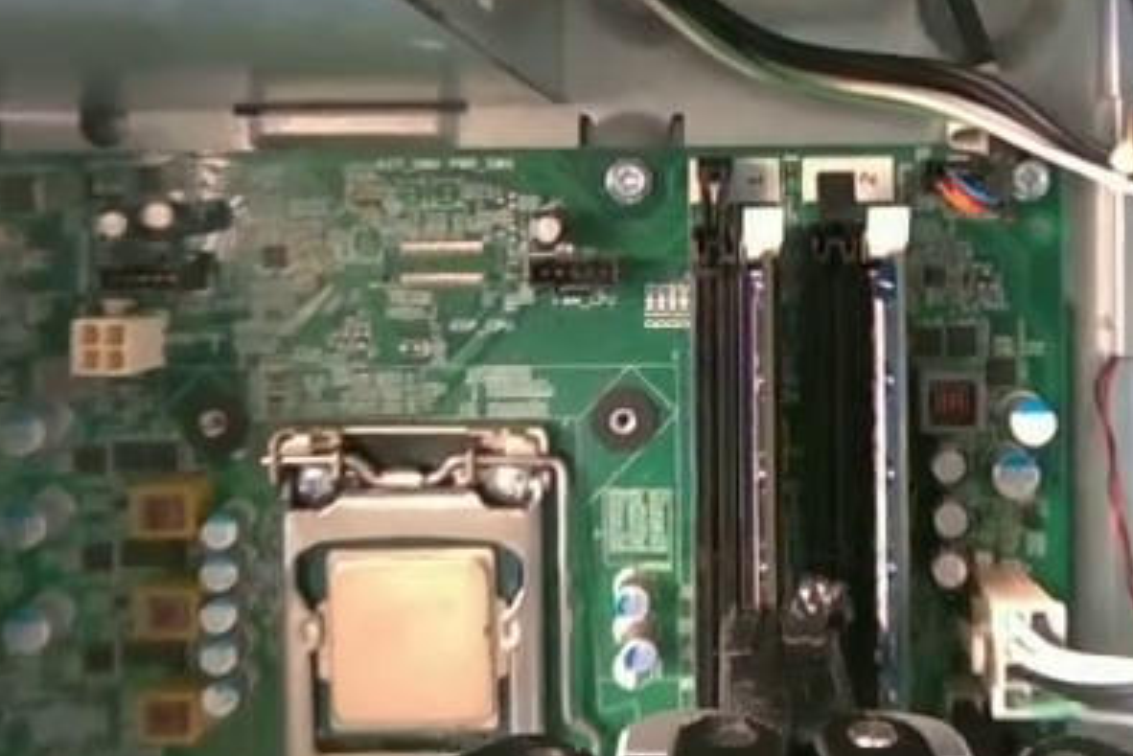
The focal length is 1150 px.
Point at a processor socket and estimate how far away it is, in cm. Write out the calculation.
Location: (412, 613)
Edges: (412, 547), (412, 737)
Size in pixels = 737 - 547 = 190 px
Actual size ≈ 3.4 cm
Distance from the camera = focal length × actual size / size in pixels = 1150 × 3.4 / 190 = 20.6 cm
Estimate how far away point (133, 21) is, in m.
0.122
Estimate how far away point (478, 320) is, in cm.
20.7
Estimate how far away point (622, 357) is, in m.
0.207
